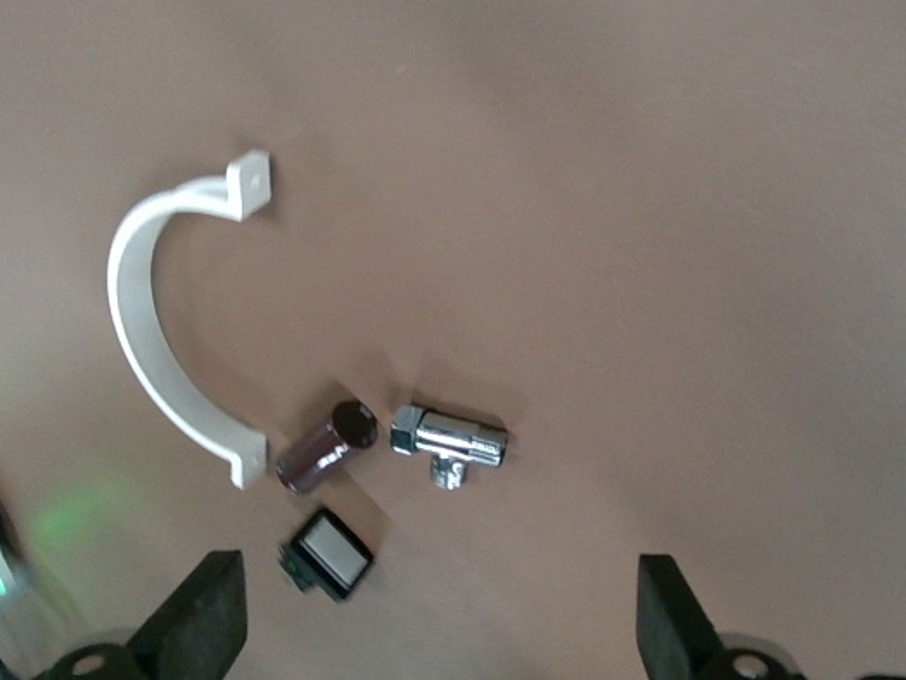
Q1. Using the dark cylinder as the anchor, which vertical direction in the image is the white curved clip? Answer up or down.
A1. up

Q2. To reach the metal fitting, which way would the white curved clip need to slide across the image, right or left?
A2. right

Q3. For grasp planning: is the width of the dark cylinder more than 0.01 m?
A3. yes

Q4. in the image, relative to the dark cylinder, is the white curved clip left or right?
A4. left

